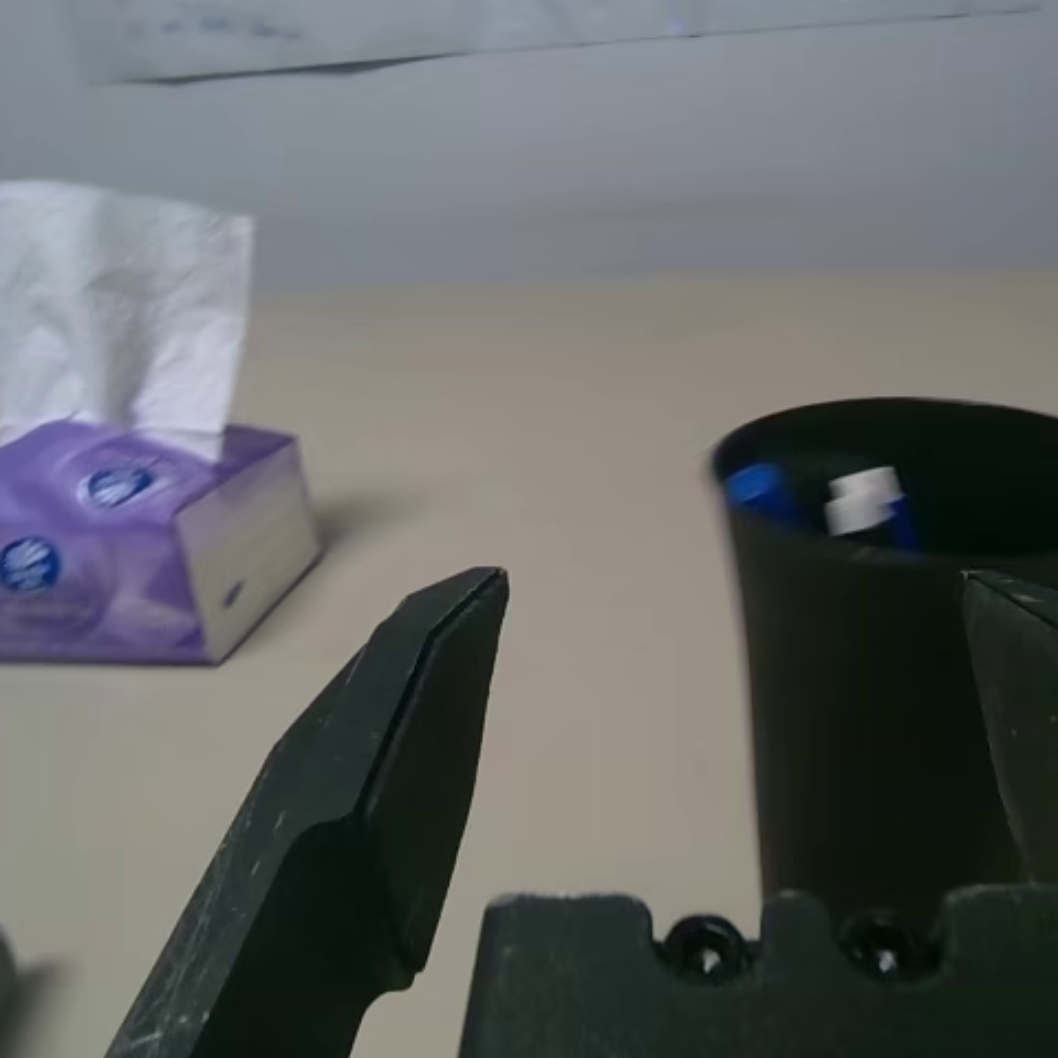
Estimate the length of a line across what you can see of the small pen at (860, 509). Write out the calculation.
Actual size: about 1.9 cm
Endpoints: (825, 509), (909, 509)
Size in the image = 909 - 825 = 84 px
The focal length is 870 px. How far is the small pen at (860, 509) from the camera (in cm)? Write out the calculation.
Distance from the camera = focal length * actual size / size in the image = 870 * 1.9 / 84 = 19.7 cm
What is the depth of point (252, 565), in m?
0.346
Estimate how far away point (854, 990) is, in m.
0.060
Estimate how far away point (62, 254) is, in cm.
32.2
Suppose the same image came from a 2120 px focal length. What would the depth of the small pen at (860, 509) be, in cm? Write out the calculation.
Distance from the camera = focal length * actual size / size in the image = 2120 * 1.9 / 84 = 48.0 cm
